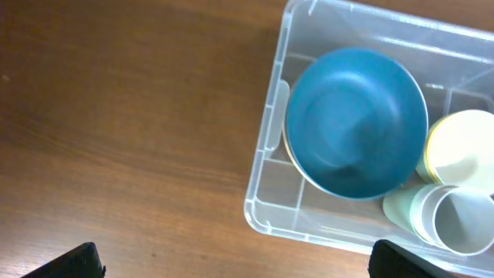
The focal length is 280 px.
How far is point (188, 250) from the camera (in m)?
0.441
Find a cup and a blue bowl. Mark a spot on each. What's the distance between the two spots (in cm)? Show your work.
Cup: at (449, 214), depth ≈ 37.0 cm
Blue bowl: at (356, 124), depth ≈ 42.7 cm
Offset in the image plane ≈ 16.1 cm
Depth offset = 42.7 − 37.0 = 5.7 cm
Total distance = √(offset in the image plane² + depth offset²) = √(16.1² + 5.7²) = 17.1 cm
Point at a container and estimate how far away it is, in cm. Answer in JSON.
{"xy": [457, 57], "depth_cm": 36.5}
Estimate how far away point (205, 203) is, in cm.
44.4
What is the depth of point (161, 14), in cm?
45.5
